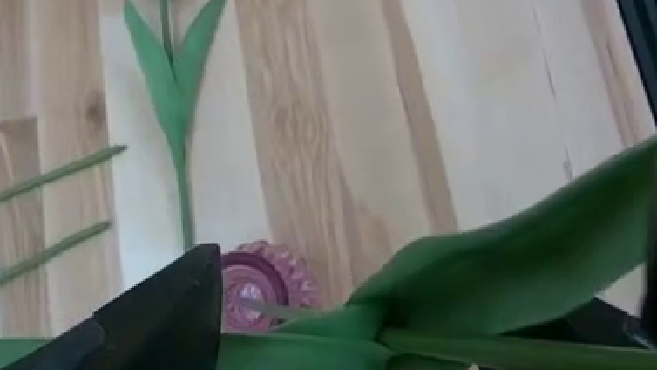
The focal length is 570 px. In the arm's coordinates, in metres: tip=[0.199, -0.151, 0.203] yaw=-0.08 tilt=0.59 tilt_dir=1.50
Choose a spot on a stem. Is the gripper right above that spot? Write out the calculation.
Stem: at (528, 362)
Where the gripper would land: (313, 300)
Gap right in the image: about 0.024 m
Gap up in the image: about -0.014 m
Image right, in the arm's axes = (cos(yaw), sin(yaw)) = (cos(-0.08), sin(-0.08)) = (0.997, -0.080)
Image up, in the arm's axes = (-sin(yaw), cos(yaw)) = (0.080, 0.997)
Move = gap right * image right + gap up * image up = 0.024 * (0.997, -0.080) + (-0.014) * (0.080, 0.997) = (0.023, -0.016) m
New position = tip + move = (0.199, -0.151) + (0.023, -0.016) = (0.222, -0.167) m
Distance to move = sqrt(0.023^2 + (-0.016)^2) = 0.028 m
Lined up (within 0.02 m)? 0.028 >= 0.02, so no
